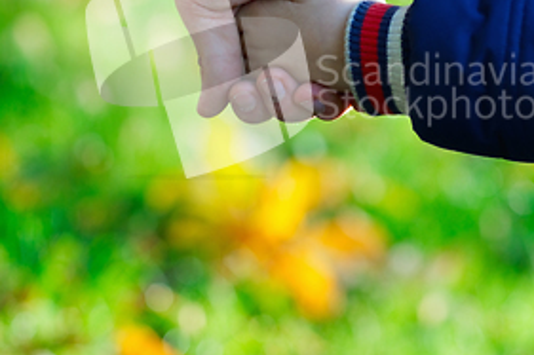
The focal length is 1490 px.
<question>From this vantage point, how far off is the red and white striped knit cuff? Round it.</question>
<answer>Approx. 78 centimetres</answer>
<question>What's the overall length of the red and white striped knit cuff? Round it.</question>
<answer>Approx. 6 centimetres</answer>
